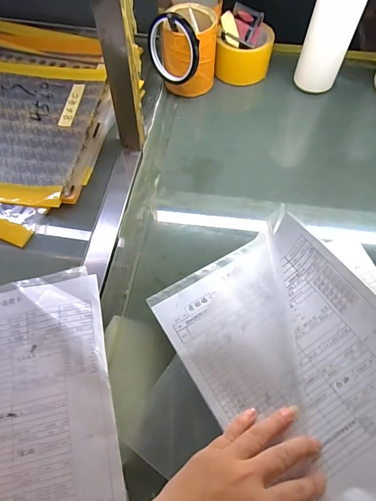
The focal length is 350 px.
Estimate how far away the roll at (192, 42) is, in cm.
51.7
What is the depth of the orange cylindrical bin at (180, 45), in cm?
55.1
